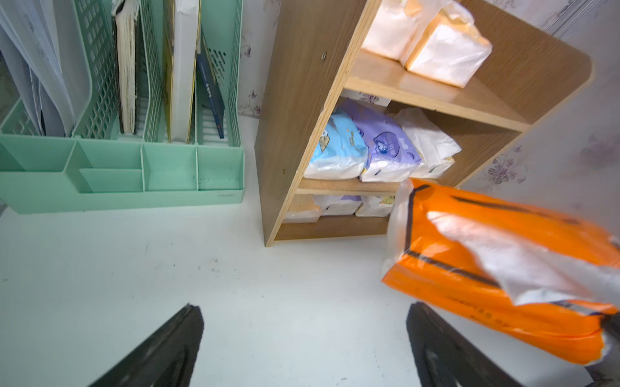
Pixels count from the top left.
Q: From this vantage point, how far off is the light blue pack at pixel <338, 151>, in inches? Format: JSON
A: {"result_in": 11.6}
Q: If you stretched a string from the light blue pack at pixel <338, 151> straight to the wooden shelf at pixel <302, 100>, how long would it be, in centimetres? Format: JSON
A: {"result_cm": 8.0}
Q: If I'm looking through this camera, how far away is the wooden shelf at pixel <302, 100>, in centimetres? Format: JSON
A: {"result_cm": 25.4}
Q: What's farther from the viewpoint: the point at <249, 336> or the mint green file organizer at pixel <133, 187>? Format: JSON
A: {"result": "mint green file organizer at pixel <133, 187>"}
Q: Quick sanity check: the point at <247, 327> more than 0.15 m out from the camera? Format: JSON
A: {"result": true}
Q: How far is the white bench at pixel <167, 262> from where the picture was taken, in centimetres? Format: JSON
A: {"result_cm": 35.0}
